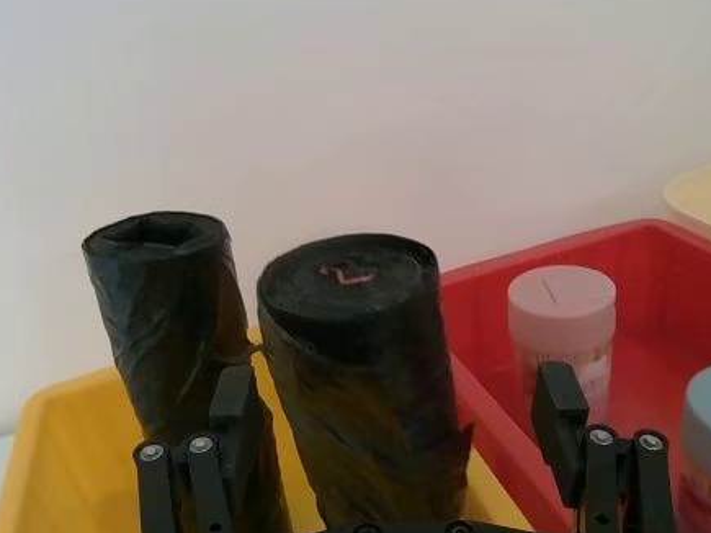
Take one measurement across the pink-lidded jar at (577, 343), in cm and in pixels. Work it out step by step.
Actual span ~ 4.8 cm
Edges: (515, 343), (612, 343)
Span in the image = 612 - 515 = 97 px
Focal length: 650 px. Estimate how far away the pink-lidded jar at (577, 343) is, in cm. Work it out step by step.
Depth = focal length * actual span / span in the image = 650 * 4.8 / 97 = 32.2 cm
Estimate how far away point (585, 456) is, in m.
0.15
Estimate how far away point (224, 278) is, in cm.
25.1
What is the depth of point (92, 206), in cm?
36.3
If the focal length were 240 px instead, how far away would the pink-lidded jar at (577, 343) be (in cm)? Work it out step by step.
Depth = focal length * actual span / span in the image = 240 * 4.8 / 97 = 11.9 cm
